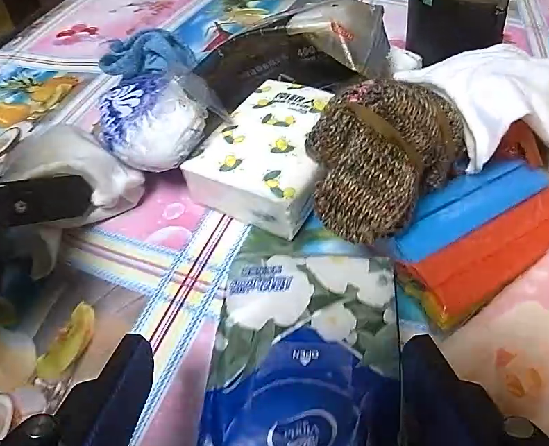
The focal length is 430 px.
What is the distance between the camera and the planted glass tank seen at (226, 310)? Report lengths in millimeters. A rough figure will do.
I can't find the planted glass tank in this picture.

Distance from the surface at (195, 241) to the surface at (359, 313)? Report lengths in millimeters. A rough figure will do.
The 3D distance between the surface at (359, 313) and the surface at (195, 241) comes to 85 millimetres.

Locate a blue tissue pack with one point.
(303, 372)

